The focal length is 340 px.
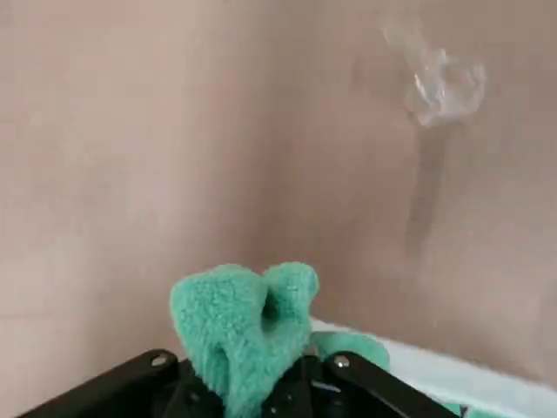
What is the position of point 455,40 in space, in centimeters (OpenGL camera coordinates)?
(16.6, 16.4, -31.7)

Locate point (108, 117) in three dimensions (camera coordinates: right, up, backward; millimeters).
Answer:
(-181, 101, -353)

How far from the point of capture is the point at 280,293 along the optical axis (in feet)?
0.38

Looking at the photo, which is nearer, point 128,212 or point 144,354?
point 144,354

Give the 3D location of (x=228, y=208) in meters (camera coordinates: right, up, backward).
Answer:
(-0.054, 0.006, -0.353)

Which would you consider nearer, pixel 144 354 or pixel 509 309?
pixel 144 354

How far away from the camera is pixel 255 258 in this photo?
0.36 m

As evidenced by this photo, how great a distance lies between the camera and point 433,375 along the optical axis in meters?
0.31

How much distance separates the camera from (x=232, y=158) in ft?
1.14

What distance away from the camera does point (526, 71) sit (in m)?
0.31

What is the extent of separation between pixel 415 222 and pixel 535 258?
12.2 centimetres

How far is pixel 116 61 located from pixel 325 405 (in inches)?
14.77

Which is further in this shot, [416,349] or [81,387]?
[416,349]

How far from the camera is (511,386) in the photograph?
12.82 inches

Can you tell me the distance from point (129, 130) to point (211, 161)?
0.09 m

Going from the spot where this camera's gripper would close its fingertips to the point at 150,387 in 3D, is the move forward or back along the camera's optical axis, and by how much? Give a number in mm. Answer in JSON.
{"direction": "back", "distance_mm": 57}

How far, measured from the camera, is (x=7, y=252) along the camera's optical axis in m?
0.38

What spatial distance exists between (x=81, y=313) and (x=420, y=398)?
0.40m

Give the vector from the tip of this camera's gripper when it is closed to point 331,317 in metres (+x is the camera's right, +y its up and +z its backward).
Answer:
(0.062, -0.058, -0.199)

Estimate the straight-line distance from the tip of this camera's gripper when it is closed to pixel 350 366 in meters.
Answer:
0.06

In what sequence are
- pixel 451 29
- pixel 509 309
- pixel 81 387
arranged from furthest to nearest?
pixel 509 309 > pixel 451 29 > pixel 81 387

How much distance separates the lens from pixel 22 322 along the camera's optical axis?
386 millimetres

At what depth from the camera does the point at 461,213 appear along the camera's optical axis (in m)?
0.33

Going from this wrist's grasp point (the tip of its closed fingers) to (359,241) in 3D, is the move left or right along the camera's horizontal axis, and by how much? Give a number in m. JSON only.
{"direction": "right", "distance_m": 0.090}

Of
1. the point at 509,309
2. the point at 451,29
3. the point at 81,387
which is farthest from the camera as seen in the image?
the point at 509,309

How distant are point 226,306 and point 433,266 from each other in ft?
0.98
